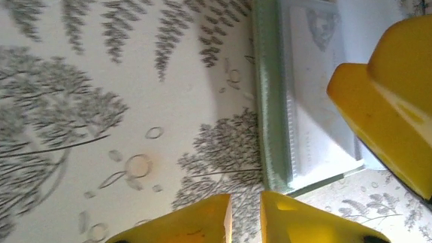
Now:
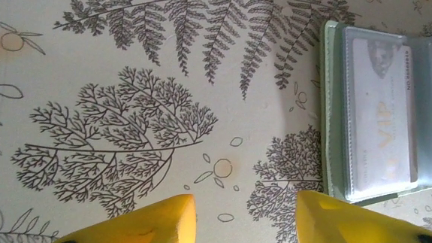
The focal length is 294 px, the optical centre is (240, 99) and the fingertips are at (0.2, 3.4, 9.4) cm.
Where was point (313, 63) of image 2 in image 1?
[246, 36]
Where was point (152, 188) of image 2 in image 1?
[39, 202]
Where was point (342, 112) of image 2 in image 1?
[280, 91]
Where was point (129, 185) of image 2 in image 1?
[3, 201]
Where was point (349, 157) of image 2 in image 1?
[290, 140]
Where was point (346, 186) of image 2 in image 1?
[288, 172]
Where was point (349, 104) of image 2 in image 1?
[288, 82]
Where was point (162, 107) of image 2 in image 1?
[46, 96]
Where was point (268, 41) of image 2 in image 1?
[190, 9]
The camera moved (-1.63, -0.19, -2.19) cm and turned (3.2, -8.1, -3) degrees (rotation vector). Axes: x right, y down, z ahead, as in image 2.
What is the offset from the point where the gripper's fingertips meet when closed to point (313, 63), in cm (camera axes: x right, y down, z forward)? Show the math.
In image 1: (246, 36)
Lens distortion: small
With the camera's turn undone = (246, 36) rotated by (-3.2, 8.1, 3) degrees = (291, 54)
Disparity in x = 291 - 313 = -22 px
Pixels from centre = 291 - 240 = 51 px
Depth = (focal length × move right - pixels from centre × move ahead) / disparity = (294 × (-1.63) - 51 × (-2.19)) / (-22) = (-479.22 - (-111.69)) / (-22) = -367.53 / (-22) = 16.7 cm
Right of the camera = (x - centre x) × depth / focal length = (313 - 240) × 16.7 / 294 = 4.1 cm
Down from the camera = (y - centre y) × depth / focal length = (63 - 99) × 16.7 / 294 = -2.0 cm
From the fingertips = (right, down, depth) - fingertips = (4.1, -2.0, 16.7) - (0.2, 3.4, 9.4) = (3.9, -5.4, 7.3) cm
Between the fingers? no
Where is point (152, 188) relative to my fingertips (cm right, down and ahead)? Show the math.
In image 1: (39, 202)
Lens distortion: small
With the camera's turn undone = (39, 202) rotated by (-3.2, 8.1, 3) degrees = (87, 202)
Disparity in x = 87 - 152 = -65 px
Pixels from centre = 87 - 240 = -153 px
Depth = (focal length × move right - pixels from centre × move ahead) / disparity = (294 × (-1.63) - (-153) × (-2.19)) / (-65) = (-479.22 - 335.07) / (-65) = -814.29 / (-65) = 12.5 cm
Right of the camera = (x - centre x) × depth / focal length = (152 - 240) × 12.5 / 294 = -3.7 cm
Down from the camera = (y - centre y) × depth / focal length = (188 - 99) × 12.5 / 294 = 3.8 cm
From the fingertips = (right, down, depth) - fingertips = (-3.7, 3.8, 12.5) - (0.2, 3.4, 9.4) = (-3.9, 0.4, 3.1) cm
Between the fingers? no
